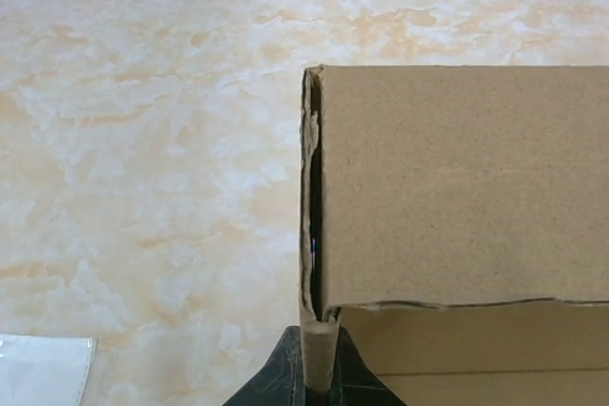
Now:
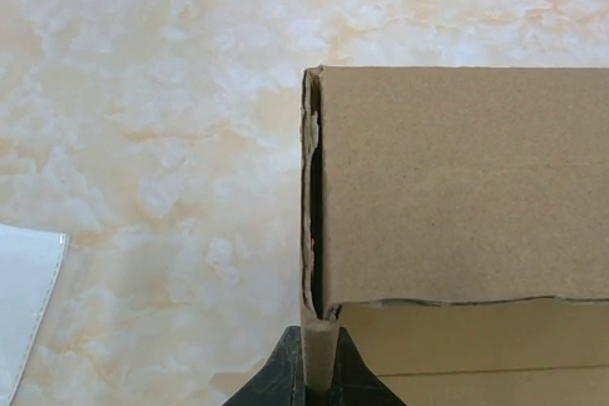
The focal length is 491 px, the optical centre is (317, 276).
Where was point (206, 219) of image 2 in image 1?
[215, 309]
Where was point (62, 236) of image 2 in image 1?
[89, 340]
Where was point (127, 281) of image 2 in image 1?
[149, 374]
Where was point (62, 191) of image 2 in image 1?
[87, 300]
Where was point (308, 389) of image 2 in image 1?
on the gripper
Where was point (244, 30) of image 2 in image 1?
[236, 138]
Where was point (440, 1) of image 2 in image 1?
hidden
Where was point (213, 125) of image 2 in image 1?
[215, 224]
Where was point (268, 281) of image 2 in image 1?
hidden
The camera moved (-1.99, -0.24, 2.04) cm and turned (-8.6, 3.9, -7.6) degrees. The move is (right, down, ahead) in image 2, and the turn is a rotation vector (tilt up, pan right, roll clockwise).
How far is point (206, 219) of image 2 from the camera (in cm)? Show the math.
In image 1: (215, 309)
Lens distortion: small
With the camera's turn undone = (215, 309) rotated by (8.6, -3.9, 7.6) degrees = (181, 219)
Disparity in x = 181 − 206 = -25 px
Pixels from centre = 181 − 317 = -136 px
Depth = (focal length × move right − pixels from centre × move ahead) ÷ disparity = (491 × (-1.99) − (-136) × 2.04) ÷ (-25) = (-977.09 − (-277.44)) ÷ (-25) = -699.65 ÷ (-25) = 28.0 cm
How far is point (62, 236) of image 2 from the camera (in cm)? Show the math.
In image 1: (89, 340)
Lens distortion: small
With the camera's turn undone = (89, 340) rotated by (8.6, -3.9, 7.6) degrees = (46, 233)
Disparity in x = 46 − 62 = -16 px
Pixels from centre = 46 − 317 = -271 px
Depth = (focal length × move right − pixels from centre × move ahead) ÷ disparity = (491 × (-1.99) − (-271) × 2.04) ÷ (-16) = (-977.09 − (-552.84)) ÷ (-16) = -424.25 ÷ (-16) = 26.5 cm
